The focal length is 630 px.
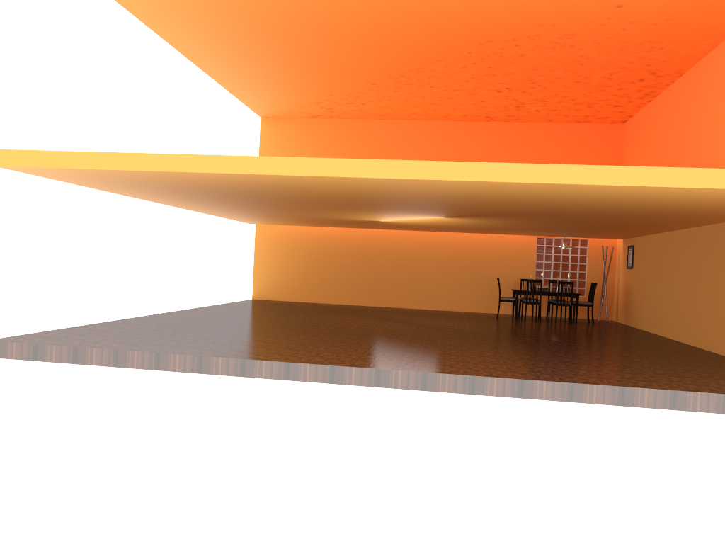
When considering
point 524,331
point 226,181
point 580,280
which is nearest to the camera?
point 226,181

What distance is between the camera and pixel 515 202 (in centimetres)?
711

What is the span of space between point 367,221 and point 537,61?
388cm

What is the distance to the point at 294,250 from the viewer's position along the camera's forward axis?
47.1 feet

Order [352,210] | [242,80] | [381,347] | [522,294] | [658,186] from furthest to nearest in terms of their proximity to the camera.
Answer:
[522,294]
[242,80]
[352,210]
[381,347]
[658,186]

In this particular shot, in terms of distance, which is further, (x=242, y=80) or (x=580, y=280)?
(x=580, y=280)

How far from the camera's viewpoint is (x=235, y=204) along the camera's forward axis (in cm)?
915

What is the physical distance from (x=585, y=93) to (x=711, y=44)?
2.71 meters

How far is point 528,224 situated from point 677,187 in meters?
4.97

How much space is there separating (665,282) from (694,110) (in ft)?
9.01

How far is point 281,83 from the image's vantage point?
1162 centimetres

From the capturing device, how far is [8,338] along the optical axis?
6.41m

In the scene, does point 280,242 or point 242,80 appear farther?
point 280,242

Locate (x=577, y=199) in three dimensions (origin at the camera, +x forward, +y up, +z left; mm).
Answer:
(6488, 750, -2220)

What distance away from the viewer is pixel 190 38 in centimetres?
944

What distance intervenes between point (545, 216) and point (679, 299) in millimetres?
2837

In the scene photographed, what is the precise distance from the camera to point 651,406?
533 cm

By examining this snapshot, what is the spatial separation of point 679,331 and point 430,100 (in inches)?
241

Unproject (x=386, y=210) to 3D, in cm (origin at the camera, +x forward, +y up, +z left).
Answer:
(895, 87, -35)

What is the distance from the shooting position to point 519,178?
548cm

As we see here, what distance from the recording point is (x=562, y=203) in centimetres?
695

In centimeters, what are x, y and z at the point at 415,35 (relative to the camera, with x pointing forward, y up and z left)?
(886, 333, -74)

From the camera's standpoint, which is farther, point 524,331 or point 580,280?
point 580,280
